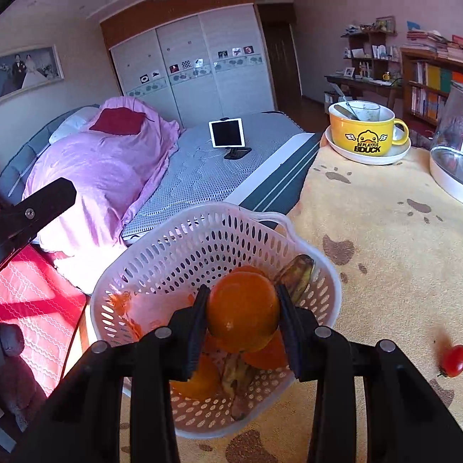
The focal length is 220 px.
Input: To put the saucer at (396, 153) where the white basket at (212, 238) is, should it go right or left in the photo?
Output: left
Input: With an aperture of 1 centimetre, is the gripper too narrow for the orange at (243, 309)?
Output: yep
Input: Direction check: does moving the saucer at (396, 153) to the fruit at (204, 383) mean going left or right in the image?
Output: left
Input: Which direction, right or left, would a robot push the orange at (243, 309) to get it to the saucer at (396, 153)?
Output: right
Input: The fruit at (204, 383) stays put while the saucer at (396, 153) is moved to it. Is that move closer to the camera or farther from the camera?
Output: closer
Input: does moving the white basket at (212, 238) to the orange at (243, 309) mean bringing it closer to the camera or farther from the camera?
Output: closer
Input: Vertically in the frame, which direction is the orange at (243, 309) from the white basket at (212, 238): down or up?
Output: down
